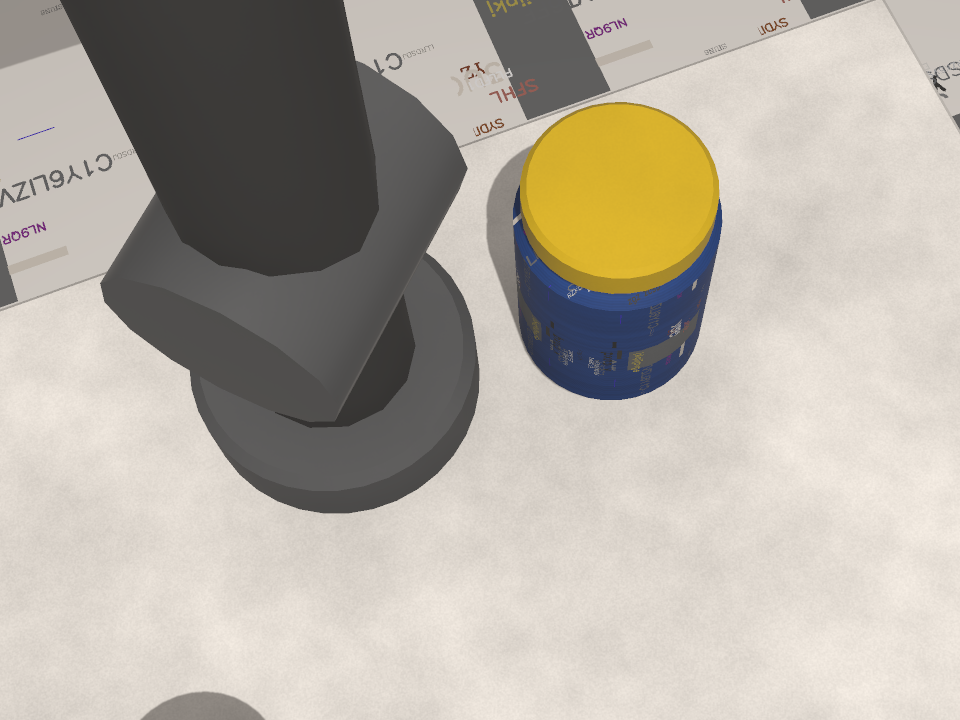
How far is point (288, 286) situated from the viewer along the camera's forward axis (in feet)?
1.312

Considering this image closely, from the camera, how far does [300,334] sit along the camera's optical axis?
40.1cm

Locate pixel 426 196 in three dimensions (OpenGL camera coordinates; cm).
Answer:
(-1.5, 4.6, -42.9)

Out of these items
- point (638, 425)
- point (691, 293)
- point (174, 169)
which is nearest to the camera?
point (174, 169)

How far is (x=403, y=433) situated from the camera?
509 mm

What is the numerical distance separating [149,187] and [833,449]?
0.962 meters

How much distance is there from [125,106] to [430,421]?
0.664ft

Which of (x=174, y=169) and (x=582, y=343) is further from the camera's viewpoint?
(x=582, y=343)

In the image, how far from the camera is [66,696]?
20.36 inches

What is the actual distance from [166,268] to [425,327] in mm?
140

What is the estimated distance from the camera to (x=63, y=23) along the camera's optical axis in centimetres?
145.1

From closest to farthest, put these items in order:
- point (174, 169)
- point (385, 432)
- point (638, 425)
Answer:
1. point (174, 169)
2. point (385, 432)
3. point (638, 425)

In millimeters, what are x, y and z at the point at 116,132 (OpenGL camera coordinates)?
(-333, 209, -1403)

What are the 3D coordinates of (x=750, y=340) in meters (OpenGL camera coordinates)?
(0.098, 0.007, -0.553)

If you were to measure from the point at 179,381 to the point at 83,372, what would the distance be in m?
0.036

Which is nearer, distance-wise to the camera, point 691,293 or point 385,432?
point 691,293

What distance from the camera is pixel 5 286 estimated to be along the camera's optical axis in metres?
1.350

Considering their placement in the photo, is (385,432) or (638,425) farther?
(638,425)

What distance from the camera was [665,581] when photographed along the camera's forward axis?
52.2 centimetres

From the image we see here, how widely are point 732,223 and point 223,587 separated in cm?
22.8

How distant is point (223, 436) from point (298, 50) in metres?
0.220

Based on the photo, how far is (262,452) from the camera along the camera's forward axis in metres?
0.509

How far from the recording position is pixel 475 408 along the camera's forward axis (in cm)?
54.3
